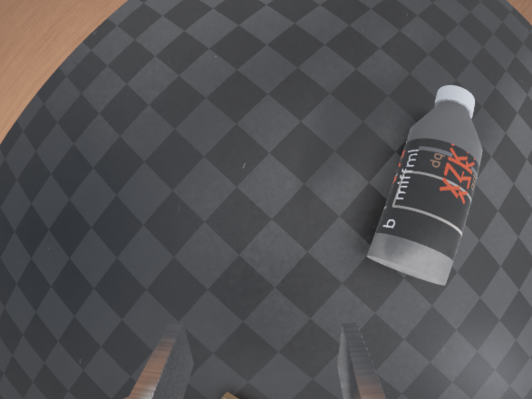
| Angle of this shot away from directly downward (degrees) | 8 |
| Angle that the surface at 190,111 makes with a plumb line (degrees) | 90 |
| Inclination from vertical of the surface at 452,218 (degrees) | 76 |
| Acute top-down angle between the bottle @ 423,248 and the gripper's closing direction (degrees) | 67 |
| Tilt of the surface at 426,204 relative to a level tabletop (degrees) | 26 |
